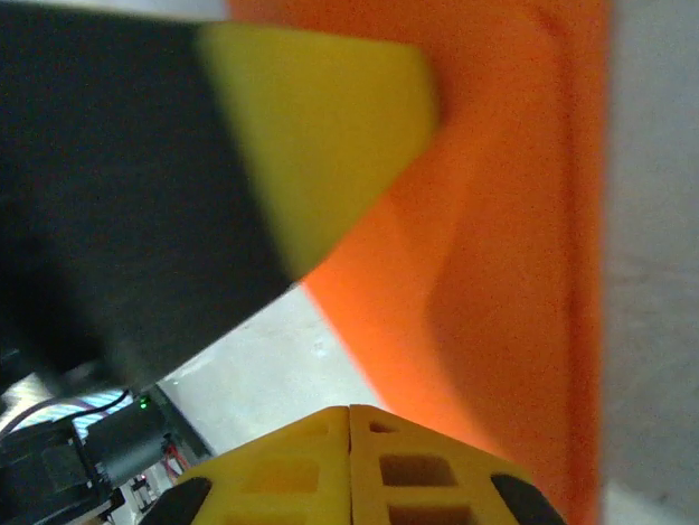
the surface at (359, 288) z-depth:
11.8 cm
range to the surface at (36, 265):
6.7 cm
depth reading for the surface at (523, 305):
8.1 cm
